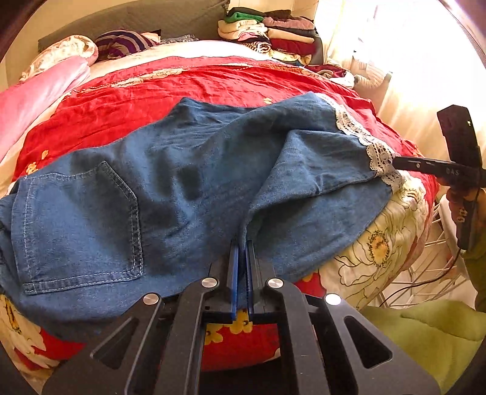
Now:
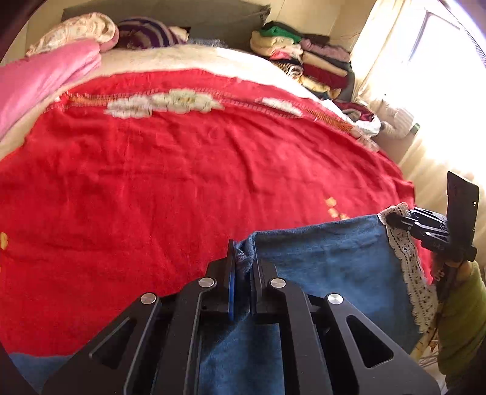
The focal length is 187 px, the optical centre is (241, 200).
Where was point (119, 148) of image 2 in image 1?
[127, 94]
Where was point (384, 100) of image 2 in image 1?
[354, 57]
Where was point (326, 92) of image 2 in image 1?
[298, 60]
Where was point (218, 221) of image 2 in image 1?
hidden
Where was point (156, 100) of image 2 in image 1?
[144, 76]
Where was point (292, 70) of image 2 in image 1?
[260, 46]
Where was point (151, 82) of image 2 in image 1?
[138, 70]
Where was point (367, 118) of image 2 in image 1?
[340, 75]
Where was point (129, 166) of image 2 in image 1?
[134, 98]
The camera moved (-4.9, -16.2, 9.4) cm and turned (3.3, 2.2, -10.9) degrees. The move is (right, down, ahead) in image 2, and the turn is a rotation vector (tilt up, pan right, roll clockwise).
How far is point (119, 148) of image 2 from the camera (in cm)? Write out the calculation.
Same point in image 1: (127, 94)
Lens distortion: too large to triangulate
Estimated depth ≈ 16.8 cm
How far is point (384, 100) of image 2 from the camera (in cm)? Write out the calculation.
Same point in image 1: (354, 57)
Lens distortion: too large to triangulate
Estimated depth ≈ 117.5 cm
